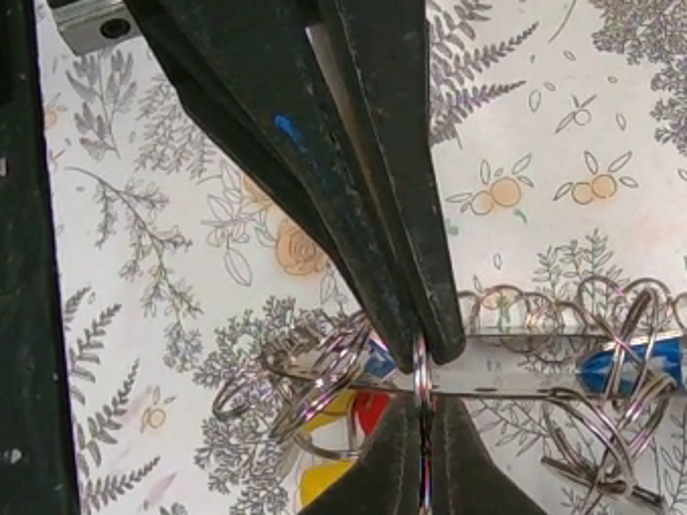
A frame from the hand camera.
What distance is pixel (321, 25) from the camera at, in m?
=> 0.122
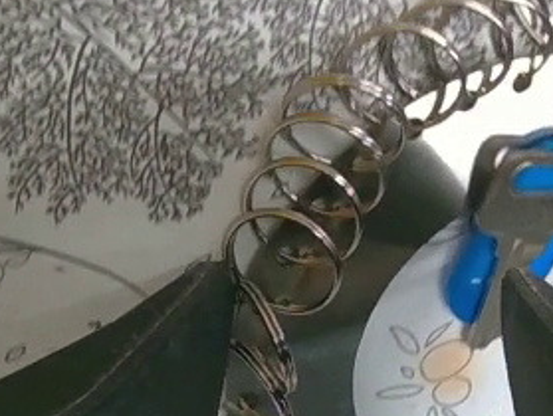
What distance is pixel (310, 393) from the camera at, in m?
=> 0.170
